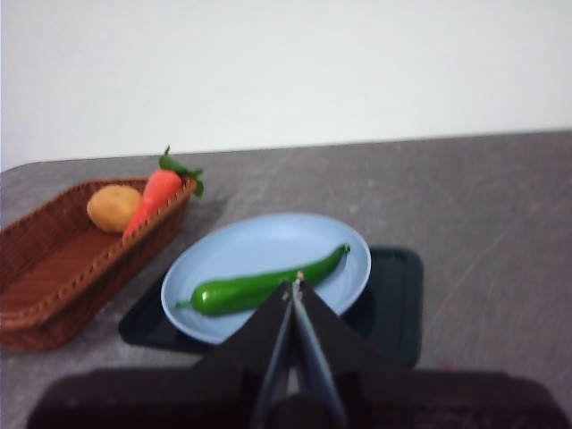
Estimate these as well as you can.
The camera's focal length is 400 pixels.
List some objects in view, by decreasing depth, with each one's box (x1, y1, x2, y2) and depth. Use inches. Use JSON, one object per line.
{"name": "green chili pepper", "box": [159, 147, 204, 197], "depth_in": 21.5}
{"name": "orange carrot", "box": [122, 169, 182, 239], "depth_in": 19.7}
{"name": "yellow potato", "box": [87, 185, 141, 233], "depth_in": 19.6}
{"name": "brown basket", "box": [0, 178, 196, 351], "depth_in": 18.8}
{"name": "light blue plate", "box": [161, 213, 371, 344], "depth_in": 18.1}
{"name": "green chili pepper", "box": [176, 244, 350, 315], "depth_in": 13.9}
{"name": "black tray", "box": [119, 247, 423, 367], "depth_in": 13.7}

